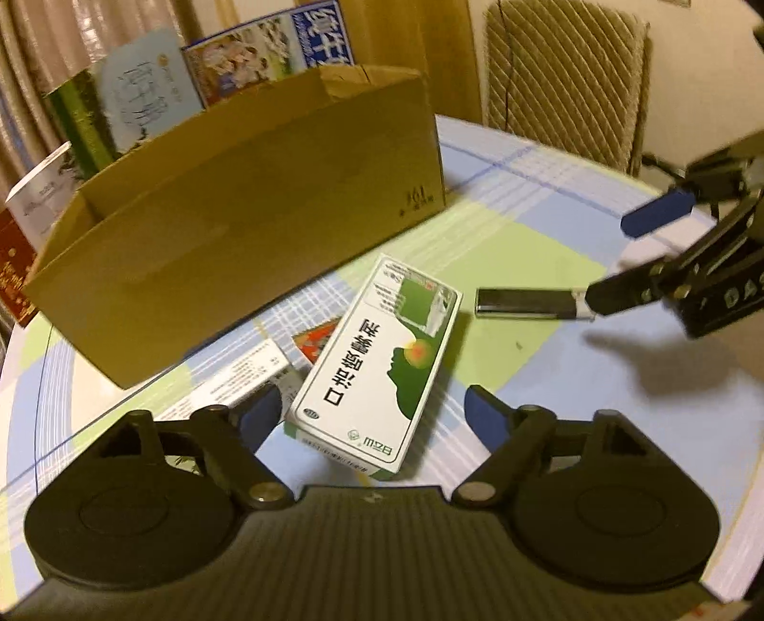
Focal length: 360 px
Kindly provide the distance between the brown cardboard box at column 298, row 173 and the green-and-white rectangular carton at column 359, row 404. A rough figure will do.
16cm
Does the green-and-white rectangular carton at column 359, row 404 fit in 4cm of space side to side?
no
